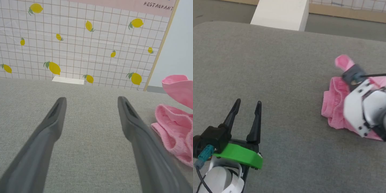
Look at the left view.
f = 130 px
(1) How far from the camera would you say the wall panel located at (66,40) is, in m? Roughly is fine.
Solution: About 0.80 metres.
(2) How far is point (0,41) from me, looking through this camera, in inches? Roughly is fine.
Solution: About 31 inches.
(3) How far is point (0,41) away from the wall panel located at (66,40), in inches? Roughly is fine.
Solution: About 17 inches.
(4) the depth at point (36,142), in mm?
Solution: About 67 millimetres.
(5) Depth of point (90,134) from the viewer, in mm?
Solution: About 255 millimetres.
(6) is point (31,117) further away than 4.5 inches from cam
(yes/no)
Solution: Yes.
